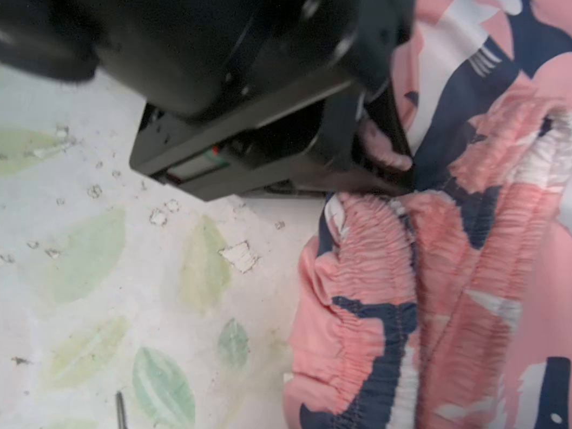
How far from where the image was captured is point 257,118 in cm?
9.0

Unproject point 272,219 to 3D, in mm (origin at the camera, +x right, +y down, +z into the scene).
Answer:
(-6, 3, 189)

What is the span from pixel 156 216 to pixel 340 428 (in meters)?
0.125

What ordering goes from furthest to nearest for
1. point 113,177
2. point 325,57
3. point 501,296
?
point 113,177, point 501,296, point 325,57

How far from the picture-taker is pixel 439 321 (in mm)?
126

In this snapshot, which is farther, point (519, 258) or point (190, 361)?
point (190, 361)

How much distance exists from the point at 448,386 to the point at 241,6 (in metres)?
0.120

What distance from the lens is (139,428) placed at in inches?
5.87

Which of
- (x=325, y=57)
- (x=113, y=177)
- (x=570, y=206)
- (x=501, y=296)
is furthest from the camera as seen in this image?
(x=113, y=177)

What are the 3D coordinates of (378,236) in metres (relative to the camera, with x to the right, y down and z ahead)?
(0.034, 0.008, 0.129)

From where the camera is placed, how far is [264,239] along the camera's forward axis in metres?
0.185

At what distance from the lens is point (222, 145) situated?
10.9 cm

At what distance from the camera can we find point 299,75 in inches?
2.93

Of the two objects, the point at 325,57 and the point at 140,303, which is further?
the point at 140,303

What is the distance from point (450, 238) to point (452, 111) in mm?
62

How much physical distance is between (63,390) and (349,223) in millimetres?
134

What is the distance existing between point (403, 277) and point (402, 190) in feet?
0.125

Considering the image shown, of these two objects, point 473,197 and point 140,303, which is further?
point 140,303

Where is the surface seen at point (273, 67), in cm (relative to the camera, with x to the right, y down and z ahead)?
(-0.2, -2.9, 8.1)

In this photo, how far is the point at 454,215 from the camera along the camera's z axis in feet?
0.449

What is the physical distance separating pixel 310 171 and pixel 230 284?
0.282ft

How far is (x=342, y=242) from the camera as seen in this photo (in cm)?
13.7

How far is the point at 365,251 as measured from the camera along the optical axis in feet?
0.423
